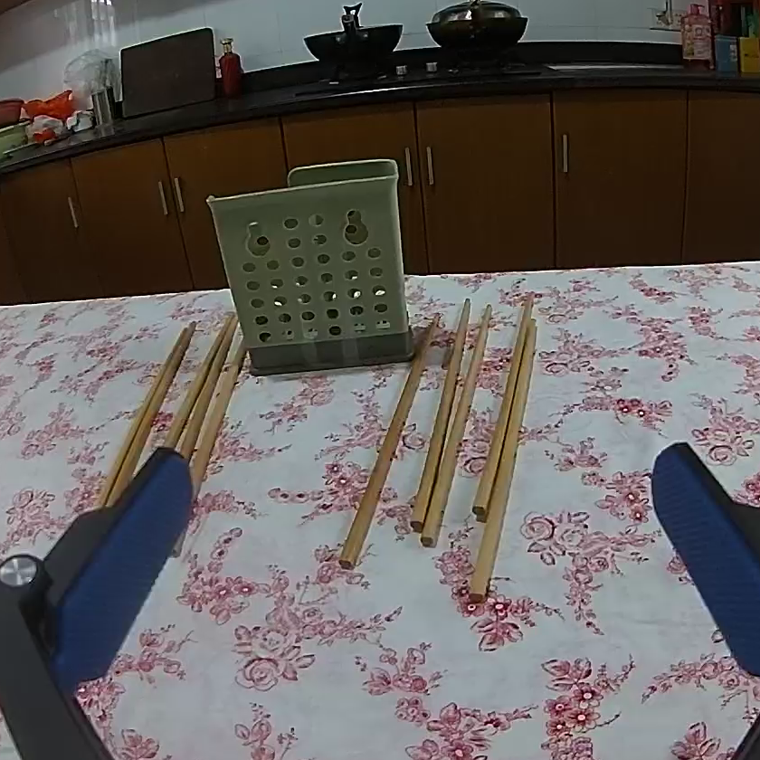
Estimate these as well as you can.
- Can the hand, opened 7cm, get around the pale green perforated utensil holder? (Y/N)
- N
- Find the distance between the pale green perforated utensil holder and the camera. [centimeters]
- approx. 38.4cm
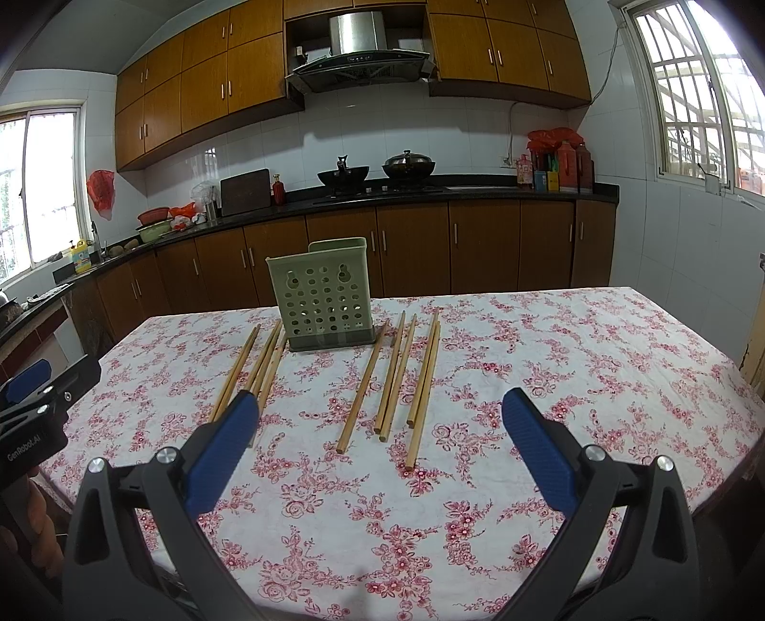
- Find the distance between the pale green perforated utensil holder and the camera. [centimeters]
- approx. 38.2cm
